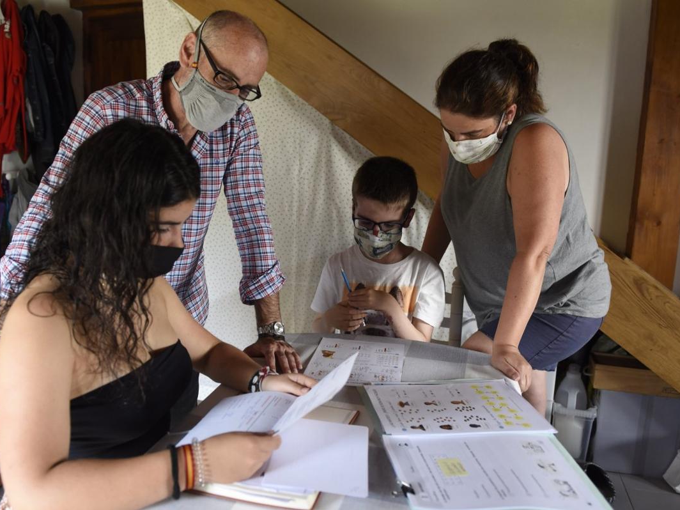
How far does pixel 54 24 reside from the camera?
366 centimetres

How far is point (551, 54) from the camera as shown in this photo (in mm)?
2319

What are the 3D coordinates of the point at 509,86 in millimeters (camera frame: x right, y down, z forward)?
(394, -392, 1294)

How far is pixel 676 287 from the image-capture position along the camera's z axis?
2.39 m

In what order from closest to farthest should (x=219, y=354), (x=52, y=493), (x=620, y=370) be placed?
(x=52, y=493) → (x=219, y=354) → (x=620, y=370)

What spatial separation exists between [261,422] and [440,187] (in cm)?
144

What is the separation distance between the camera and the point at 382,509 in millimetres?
729

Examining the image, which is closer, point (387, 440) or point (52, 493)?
point (52, 493)

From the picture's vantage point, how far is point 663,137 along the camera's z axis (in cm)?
218

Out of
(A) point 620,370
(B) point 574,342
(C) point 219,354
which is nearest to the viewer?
(C) point 219,354

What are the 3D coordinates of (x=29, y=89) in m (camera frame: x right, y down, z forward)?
(-1.97, -1.04, 3.50)

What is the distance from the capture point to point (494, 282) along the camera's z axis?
1.50m

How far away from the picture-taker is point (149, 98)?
1.41 m

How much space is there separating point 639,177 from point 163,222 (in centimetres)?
203

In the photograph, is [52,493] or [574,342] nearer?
[52,493]

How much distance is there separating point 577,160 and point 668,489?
4.60 feet

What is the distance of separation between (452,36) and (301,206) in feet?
3.20

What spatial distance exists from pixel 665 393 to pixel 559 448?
68.2 inches

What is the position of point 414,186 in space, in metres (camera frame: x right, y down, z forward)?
(0.23, -0.21, 1.69)

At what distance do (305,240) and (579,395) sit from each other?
134cm

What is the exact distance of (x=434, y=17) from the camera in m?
2.38

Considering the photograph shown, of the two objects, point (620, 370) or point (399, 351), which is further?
point (620, 370)

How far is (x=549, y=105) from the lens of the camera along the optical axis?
2362mm
